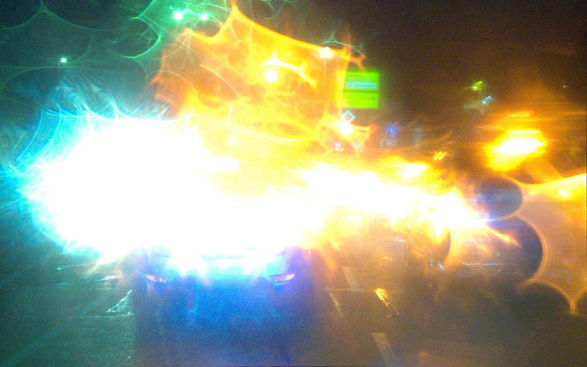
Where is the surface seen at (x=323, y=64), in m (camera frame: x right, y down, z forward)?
(1.70, -6.07, 55.45)

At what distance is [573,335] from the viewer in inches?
361

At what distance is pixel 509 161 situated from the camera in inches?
425

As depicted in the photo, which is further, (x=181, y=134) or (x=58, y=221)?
(x=181, y=134)

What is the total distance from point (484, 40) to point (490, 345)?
46472mm

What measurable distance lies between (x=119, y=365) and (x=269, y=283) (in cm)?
210

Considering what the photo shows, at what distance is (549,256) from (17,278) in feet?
22.1

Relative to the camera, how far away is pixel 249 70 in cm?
2941

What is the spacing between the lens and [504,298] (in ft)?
35.7

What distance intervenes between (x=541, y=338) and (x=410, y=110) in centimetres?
4704

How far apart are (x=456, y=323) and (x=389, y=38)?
150 feet

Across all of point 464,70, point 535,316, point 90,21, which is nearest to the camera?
point 535,316

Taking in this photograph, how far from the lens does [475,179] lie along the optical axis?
35.3 ft

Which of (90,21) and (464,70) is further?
(464,70)

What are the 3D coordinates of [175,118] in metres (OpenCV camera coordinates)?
(-3.26, -1.70, 29.31)

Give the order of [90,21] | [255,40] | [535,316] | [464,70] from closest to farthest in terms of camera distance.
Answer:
[535,316] → [90,21] → [255,40] → [464,70]

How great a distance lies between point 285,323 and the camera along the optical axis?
9569mm

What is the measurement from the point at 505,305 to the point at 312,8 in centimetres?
4553

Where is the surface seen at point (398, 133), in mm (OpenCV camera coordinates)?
(5263, -2251, 51593)

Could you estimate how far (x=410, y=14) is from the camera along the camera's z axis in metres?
54.8

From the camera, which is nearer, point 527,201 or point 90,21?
point 527,201

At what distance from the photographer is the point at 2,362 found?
7.75 m

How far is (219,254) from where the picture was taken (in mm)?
9605
